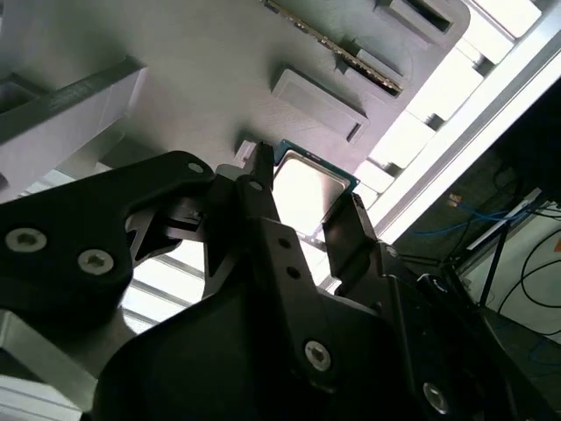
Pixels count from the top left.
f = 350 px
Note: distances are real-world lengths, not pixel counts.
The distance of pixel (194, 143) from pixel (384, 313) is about 16.9cm.
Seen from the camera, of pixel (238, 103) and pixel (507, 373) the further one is pixel (238, 103).
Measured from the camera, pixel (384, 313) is 9.0cm away.
